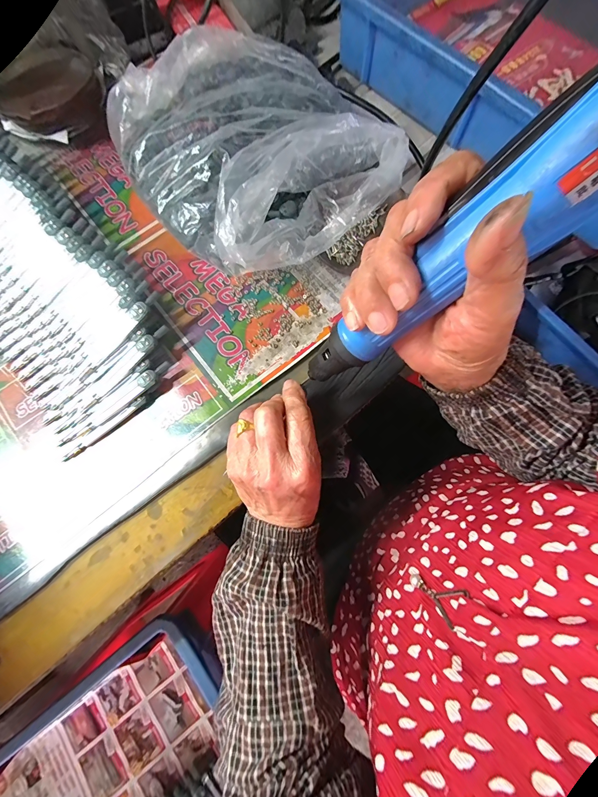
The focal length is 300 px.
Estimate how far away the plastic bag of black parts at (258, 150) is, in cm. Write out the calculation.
Endpoints: (132, 67), (348, 231)
Physical span ~ 28.6 cm
Apparent span = sqrt((348 - 132)**2 + (231 - 67)**2) = 271 px
Depth = focal length * physical span / apparent span = 300 * 28.6 / 271 = 31.7 cm
